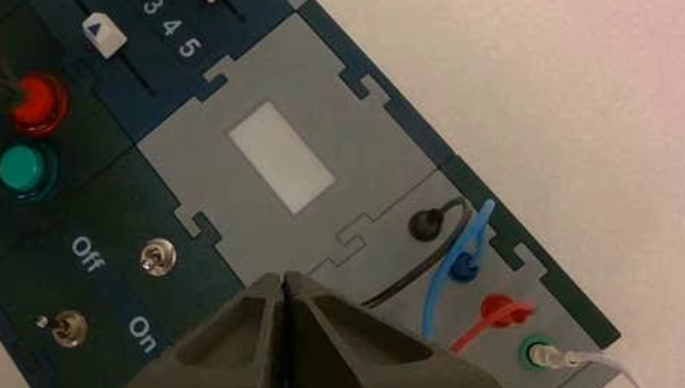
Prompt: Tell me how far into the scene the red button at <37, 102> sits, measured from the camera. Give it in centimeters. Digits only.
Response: 27.2

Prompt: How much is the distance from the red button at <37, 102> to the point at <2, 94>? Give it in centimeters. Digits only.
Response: 3.7

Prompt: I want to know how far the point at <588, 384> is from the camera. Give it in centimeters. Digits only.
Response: 26.2

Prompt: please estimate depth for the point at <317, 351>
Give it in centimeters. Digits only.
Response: 10.6

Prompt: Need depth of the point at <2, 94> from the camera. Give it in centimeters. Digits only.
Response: 23.5

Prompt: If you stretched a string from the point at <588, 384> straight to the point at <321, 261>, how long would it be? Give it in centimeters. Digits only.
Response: 11.8

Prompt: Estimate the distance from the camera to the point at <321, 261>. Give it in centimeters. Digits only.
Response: 27.1

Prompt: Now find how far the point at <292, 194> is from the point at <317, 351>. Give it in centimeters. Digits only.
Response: 17.2

